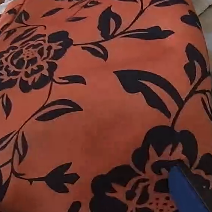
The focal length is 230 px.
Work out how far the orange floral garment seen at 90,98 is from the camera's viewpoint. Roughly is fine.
0.15m.
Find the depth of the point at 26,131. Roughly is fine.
0.16m.
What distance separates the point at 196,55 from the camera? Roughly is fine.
0.14m.
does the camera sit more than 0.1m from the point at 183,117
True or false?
True.
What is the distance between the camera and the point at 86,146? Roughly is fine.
0.14m.
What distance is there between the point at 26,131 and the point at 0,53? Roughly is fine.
0.10m.
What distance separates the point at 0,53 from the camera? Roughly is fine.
0.21m.
